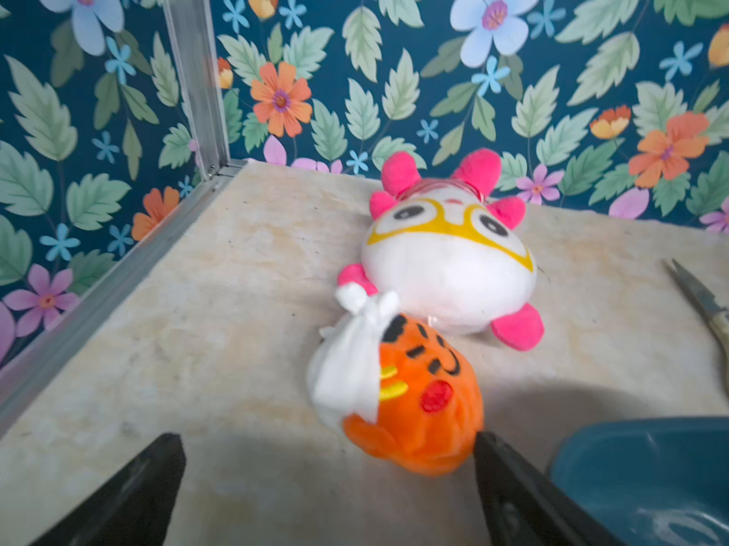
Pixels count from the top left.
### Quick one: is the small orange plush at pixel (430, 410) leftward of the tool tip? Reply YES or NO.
NO

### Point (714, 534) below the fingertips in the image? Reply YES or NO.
YES

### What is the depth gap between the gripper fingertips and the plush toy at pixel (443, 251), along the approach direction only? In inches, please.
approx. 5 inches

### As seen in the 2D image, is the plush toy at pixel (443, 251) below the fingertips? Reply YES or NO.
NO

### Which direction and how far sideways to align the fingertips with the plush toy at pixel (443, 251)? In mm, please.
69 millimetres to the right

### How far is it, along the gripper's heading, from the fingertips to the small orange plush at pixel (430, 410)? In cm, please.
approx. 4 centimetres

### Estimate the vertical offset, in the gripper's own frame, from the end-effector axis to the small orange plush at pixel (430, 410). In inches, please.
1 inch down

